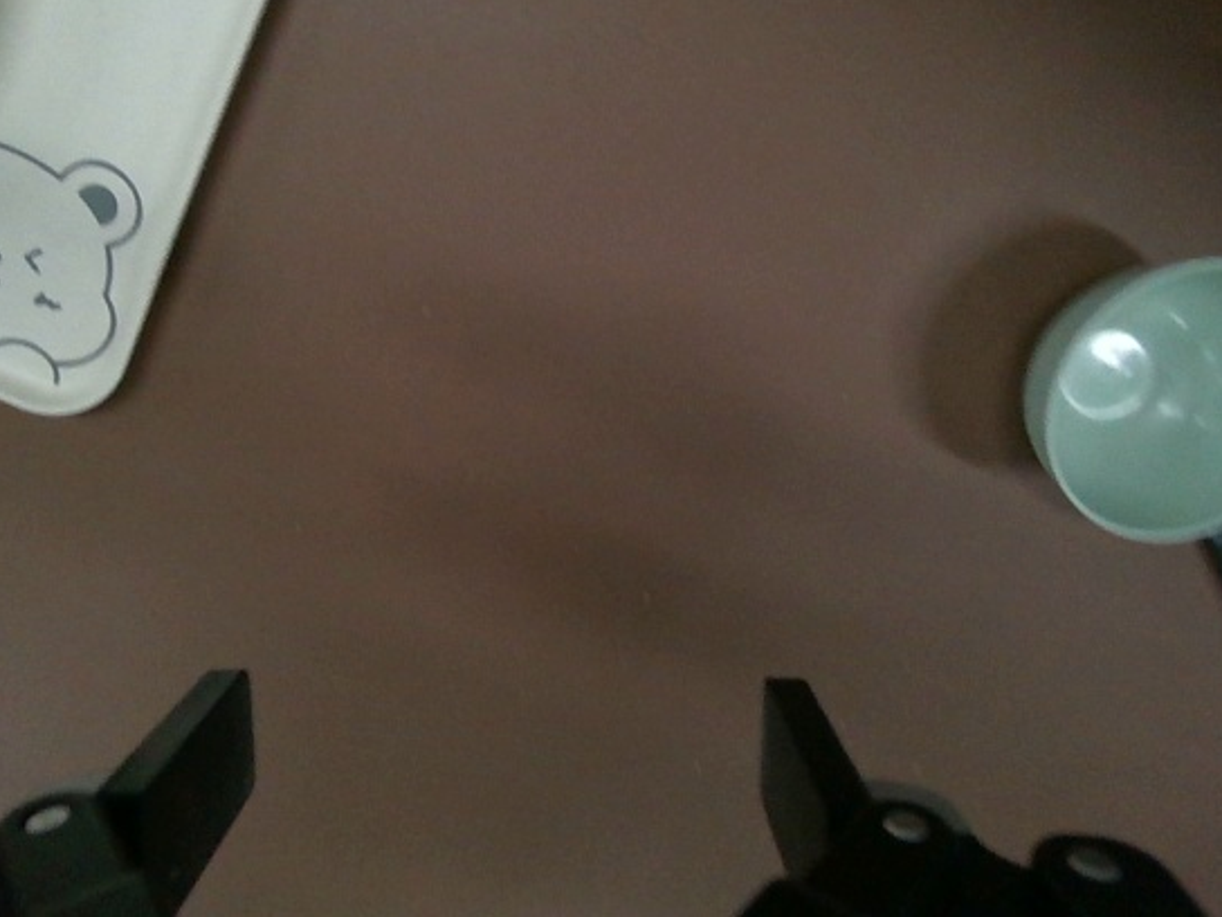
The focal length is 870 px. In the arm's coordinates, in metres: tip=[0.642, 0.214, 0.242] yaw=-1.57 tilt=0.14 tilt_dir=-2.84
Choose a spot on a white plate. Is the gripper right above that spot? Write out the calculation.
White plate: pixel (23, 165)
Going straight down, the gripper lands at: (519, 382)
Offset right in the image ≈ -0.201 m
Offset up in the image ≈ 0.098 m
Image right, in the arm's axes = (cos(yaw), sin(yaw)) = (cos(-1.57), sin(-1.57)) = (0.001, -1.000)
Image up, in the arm's axes = (-sin(yaw), cos(yaw)) = (1.000, 0.001)
Move = offset right × image right + offset up × image up = -0.201 × (0.001, -1.000) + 0.098 × (1.000, 0.001) = (0.098, 0.201) m
Goal = tip + move = (0.642, 0.214) + (0.098, 0.201) = (0.740, 0.415) m
Length of the move = √(0.098² + 0.201²) = 0.224 m
Lined up (within 0.02 m)? 0.224 ≥ 0.02, so no
